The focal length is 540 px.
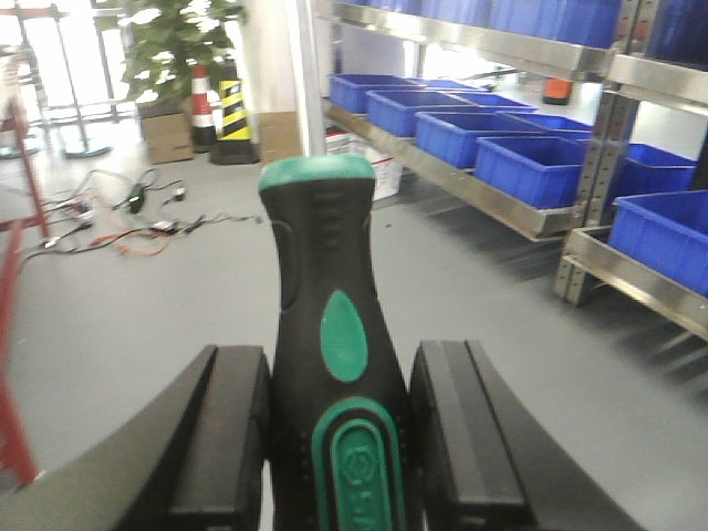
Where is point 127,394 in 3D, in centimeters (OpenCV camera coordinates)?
(-64.0, 45.6, 164.1)

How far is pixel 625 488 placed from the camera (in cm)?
134.4

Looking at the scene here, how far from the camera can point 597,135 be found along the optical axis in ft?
5.628

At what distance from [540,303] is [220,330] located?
1157 millimetres

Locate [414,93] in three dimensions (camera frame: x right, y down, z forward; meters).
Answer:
(0.367, -0.756, 2.791)

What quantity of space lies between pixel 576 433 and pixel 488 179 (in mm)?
953

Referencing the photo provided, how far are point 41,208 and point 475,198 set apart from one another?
1.825 metres

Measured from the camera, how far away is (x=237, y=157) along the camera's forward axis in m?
3.298

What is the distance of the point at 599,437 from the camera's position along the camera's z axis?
148.0cm

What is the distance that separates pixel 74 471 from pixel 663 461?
5.483 feet

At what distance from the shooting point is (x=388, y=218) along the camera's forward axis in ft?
8.666

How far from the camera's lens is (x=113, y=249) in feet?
7.882

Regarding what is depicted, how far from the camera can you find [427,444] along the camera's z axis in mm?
94

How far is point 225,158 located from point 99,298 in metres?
1.423

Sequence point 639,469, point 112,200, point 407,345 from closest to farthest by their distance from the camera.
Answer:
point 639,469 → point 407,345 → point 112,200

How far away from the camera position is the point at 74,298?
6.831 ft

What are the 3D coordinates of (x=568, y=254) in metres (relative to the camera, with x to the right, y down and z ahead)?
(0.736, 0.044, 1.794)

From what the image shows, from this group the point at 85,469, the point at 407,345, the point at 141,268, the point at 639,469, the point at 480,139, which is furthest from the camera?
the point at 141,268

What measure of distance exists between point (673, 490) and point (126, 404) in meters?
1.462

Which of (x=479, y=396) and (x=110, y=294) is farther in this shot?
(x=110, y=294)

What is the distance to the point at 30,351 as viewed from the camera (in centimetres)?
181.9

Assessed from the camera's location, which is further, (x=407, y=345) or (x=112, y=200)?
(x=112, y=200)

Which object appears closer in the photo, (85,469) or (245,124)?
(85,469)
